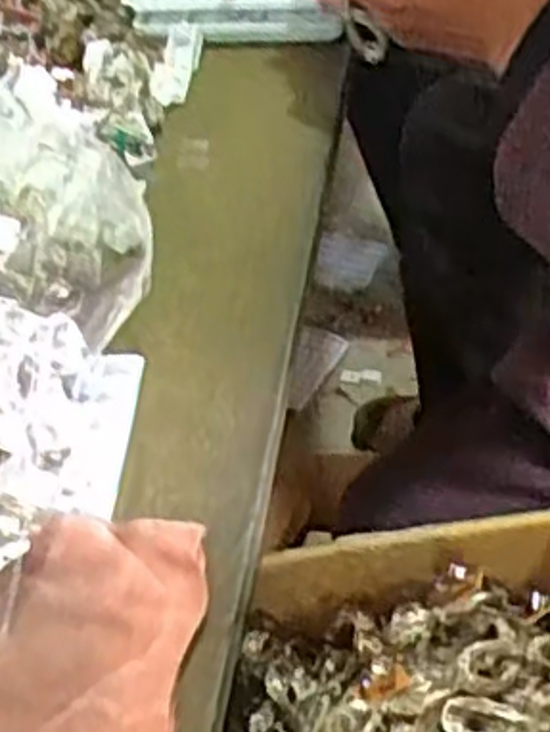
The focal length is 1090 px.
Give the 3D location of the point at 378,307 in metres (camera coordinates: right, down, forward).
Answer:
(0.143, -0.077, 1.495)

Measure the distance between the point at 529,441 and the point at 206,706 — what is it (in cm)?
34.8

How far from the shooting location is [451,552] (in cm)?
45.5

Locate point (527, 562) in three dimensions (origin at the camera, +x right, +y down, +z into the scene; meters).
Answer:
(0.107, 0.083, 0.446)

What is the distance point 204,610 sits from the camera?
416 millimetres

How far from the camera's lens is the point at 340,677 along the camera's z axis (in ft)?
1.575

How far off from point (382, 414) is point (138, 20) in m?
0.701

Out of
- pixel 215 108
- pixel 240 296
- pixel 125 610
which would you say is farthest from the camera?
pixel 215 108

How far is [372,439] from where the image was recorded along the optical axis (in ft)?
4.330

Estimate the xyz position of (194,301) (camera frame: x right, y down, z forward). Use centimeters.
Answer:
(-3.9, -3.0, 54.9)

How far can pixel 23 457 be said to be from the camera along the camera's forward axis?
46.1cm

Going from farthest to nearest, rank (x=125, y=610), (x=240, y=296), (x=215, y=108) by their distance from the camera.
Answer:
(x=215, y=108) → (x=240, y=296) → (x=125, y=610)

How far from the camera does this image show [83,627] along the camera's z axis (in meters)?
0.414

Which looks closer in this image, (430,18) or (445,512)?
(430,18)

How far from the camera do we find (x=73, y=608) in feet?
1.385

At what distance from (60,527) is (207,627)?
7.7 centimetres

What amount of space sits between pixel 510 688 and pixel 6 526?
206mm

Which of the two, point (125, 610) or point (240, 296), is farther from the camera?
point (240, 296)

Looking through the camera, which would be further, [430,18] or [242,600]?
[430,18]

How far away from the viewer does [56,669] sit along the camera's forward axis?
1.331 feet

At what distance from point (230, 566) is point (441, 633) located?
0.300 feet

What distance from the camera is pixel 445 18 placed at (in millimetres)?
572

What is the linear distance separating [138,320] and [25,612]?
0.546ft
